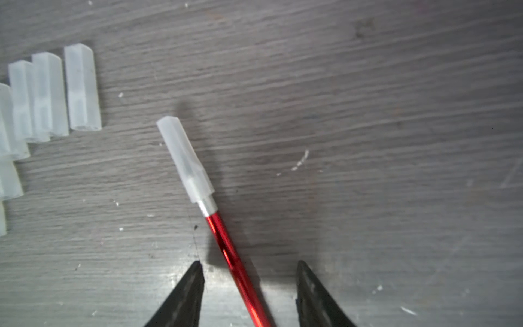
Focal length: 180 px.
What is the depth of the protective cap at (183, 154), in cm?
8.8
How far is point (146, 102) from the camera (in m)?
0.100
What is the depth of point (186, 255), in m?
0.105
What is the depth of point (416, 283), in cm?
9.0
